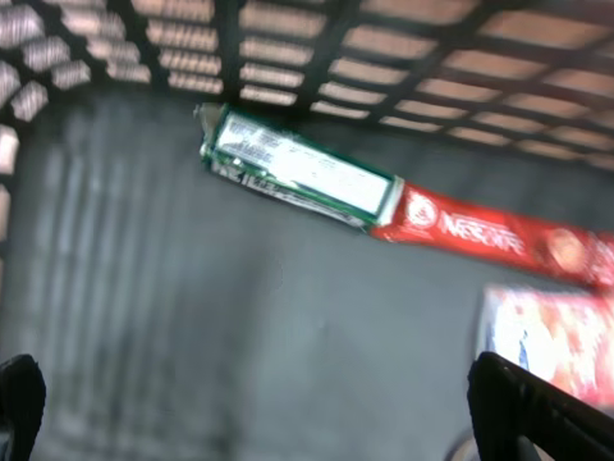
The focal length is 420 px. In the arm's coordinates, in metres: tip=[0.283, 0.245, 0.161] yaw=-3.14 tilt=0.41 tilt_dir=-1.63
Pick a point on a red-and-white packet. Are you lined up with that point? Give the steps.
Red-and-white packet: pixel (605, 261)
Spot straight below the gripper: (250, 277)
Gap right in the picture ~ 0.202 m
Gap up in the picture ~ 0.011 m
Picture right, in the arm's axes = (cos(yaw), sin(yaw)) = (cos(-3.14), sin(-3.14)) = (-1.000, -0.002)
Picture up, in the arm's axes = (-sin(yaw), cos(yaw)) = (0.002, -1.000)
Move = gap right * picture right + gap up * picture up = 0.202 * (-1.000, -0.002) + 0.011 * (0.002, -1.000) = (-0.202, -0.011) m
Goal = tip + move = (0.283, 0.245) + (-0.202, -0.011) = (0.081, 0.234) m
Distance to move = sqrt((-0.202)**2 + (-0.011)**2) = 0.202 m
Lined up (within 0.02 m)? 0.202 >= 0.02, so no
